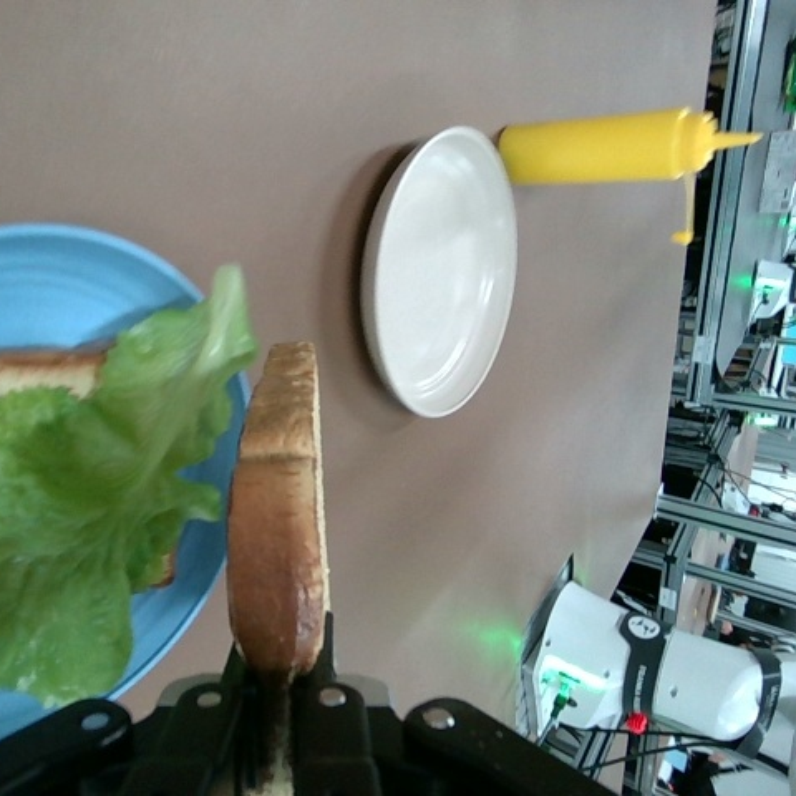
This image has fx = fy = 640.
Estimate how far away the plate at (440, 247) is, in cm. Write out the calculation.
Actual size ≈ 20.4 cm
Edges: (421, 414), (456, 128)
Size in the image = sqrt((456 - 421)^2 + (414 - 128)^2) = 288 px
Distance from the camera = focal length * actual size / size in the image = 640 * 20.4 / 288 = 45.3 cm
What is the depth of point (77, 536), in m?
0.226
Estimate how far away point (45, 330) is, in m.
0.255
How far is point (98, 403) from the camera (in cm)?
24.9
